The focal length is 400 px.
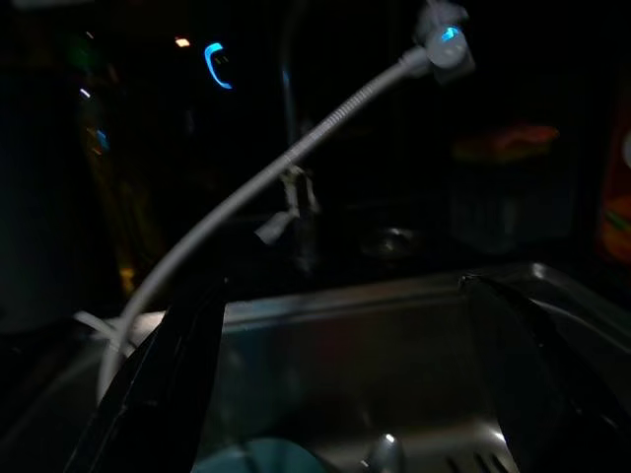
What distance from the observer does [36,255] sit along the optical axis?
39.6 centimetres

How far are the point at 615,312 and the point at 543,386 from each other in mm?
359

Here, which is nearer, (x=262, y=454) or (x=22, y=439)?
(x=22, y=439)

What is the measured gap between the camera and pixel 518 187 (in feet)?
1.429

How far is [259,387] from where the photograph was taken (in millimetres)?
441

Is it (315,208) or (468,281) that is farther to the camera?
(315,208)

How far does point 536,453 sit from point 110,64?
47.9 cm

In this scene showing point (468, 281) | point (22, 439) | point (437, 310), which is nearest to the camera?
point (468, 281)

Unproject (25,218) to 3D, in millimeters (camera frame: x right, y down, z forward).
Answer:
(-280, -7, 381)

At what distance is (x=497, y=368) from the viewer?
3.49 inches

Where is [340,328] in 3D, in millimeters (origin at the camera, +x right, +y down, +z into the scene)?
(26, 111, 435)

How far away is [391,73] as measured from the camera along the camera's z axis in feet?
1.132

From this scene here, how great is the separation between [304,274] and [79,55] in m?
0.322

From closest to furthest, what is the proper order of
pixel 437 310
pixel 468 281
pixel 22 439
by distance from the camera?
pixel 468 281, pixel 22 439, pixel 437 310

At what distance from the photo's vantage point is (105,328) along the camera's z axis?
0.414 metres

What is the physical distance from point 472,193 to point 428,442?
29.3 centimetres

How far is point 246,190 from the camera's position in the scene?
0.362 metres

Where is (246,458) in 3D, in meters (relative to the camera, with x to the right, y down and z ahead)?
(-0.079, 0.262, 0.445)

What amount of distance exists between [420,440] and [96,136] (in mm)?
485

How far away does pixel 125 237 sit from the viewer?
1.419 ft

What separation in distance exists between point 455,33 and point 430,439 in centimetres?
42.7

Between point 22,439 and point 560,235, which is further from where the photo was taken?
point 560,235

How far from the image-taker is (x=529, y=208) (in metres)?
0.447
